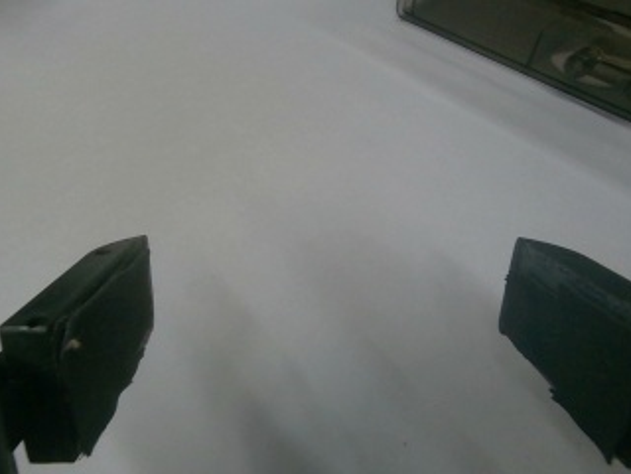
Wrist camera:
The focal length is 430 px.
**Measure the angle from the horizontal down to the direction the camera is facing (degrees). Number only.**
54

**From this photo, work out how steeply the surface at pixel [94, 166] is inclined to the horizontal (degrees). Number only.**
0

